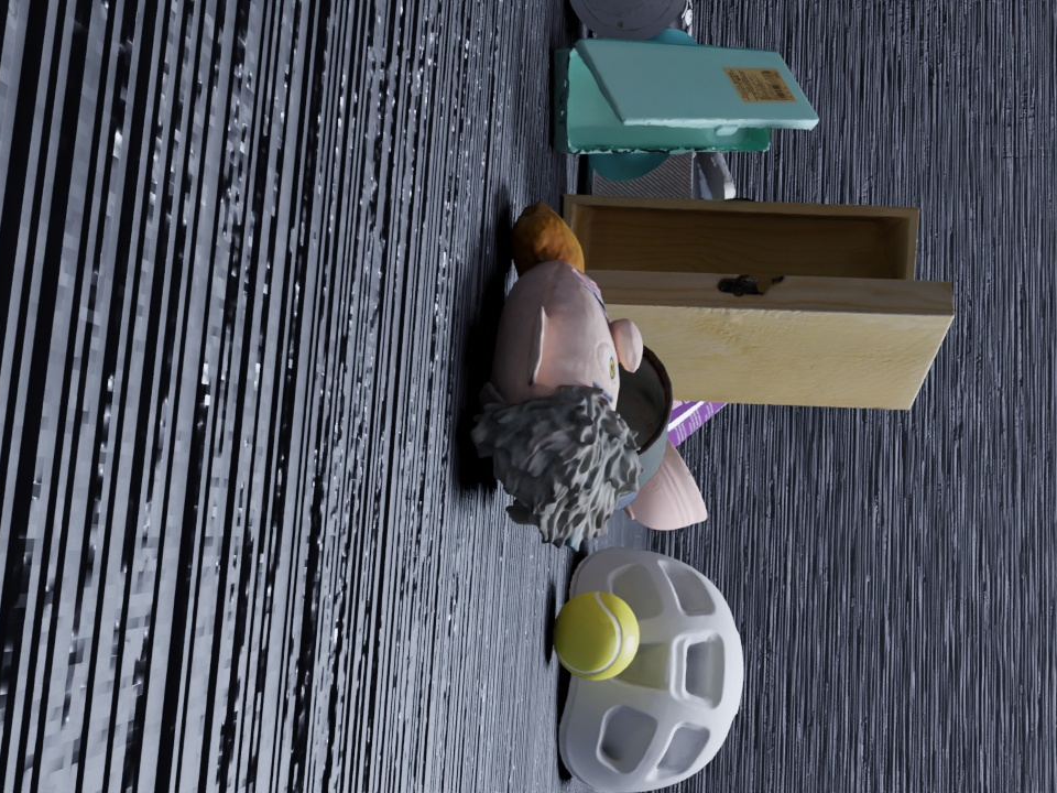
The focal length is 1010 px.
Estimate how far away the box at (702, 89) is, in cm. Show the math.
Edges: (554, 99), (809, 100)
Actual size ~ 16.9 cm
Size in pixels = sqrt((809 - 554)**2 + (100 - 99)**2) = 255 px
Distance = focal length * actual size / size in pixels = 1010 * 16.9 / 255 = 66.9 cm
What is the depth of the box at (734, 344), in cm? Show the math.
Edges: (589, 272), (951, 285)
Actual size ~ 24.7 cm
Size in pixels = sqrt((951 - 589)**2 + (285 - 272)**2) = 362 px
Distance = focal length * actual size / size in pixels = 1010 * 24.7 / 362 = 68.9 cm
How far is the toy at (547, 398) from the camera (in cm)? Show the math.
Edges: (560, 216), (553, 545)
Actual size ~ 15.8 cm
Size in pixels = sqrt((560 - 553)**2 + (545 - 216)**2) = 329 px
Distance = focal length * actual size / size in pixels = 1010 * 15.8 / 329 = 48.5 cm
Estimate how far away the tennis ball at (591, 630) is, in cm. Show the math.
Edges: (596, 591), (596, 680)
Actual size ~ 6.7 cm
Size in pixels = 680 - 591 = 89 px
Distance = focal length * actual size / size in pixels = 1010 * 6.7 / 89 = 76.0 cm
